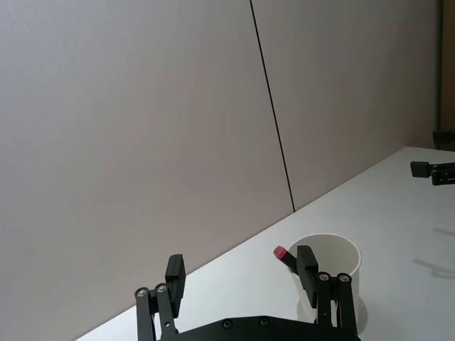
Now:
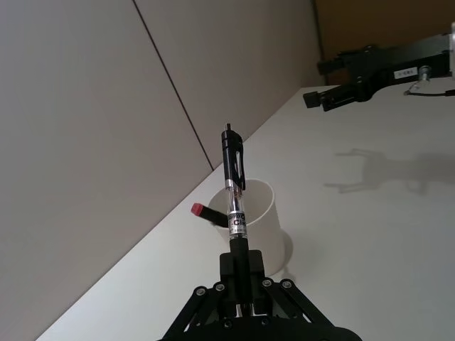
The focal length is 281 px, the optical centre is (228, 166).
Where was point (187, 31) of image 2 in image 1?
[302, 78]
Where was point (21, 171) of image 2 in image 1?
[141, 175]
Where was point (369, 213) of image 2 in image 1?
out of view
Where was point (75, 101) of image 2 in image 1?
[194, 125]
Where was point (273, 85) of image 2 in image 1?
[376, 140]
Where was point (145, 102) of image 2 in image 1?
[250, 136]
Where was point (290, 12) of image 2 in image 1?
[411, 69]
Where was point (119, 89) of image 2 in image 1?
[231, 121]
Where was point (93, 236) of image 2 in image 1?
[177, 244]
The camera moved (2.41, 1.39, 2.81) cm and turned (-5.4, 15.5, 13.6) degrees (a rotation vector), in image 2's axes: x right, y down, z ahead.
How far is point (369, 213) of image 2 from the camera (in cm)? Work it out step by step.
In image 1: out of view, so can't triangulate
Depth ≈ 40.0 cm
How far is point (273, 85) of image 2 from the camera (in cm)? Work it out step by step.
In image 1: (376, 140)
Lens distortion: small
Without the rotation = (376, 140) rotated by (5.4, -15.5, -13.6) degrees = (279, 94)
Shift in y = 94 − 85 = 9 px, too small to triangulate
Depth ≈ 74.3 cm
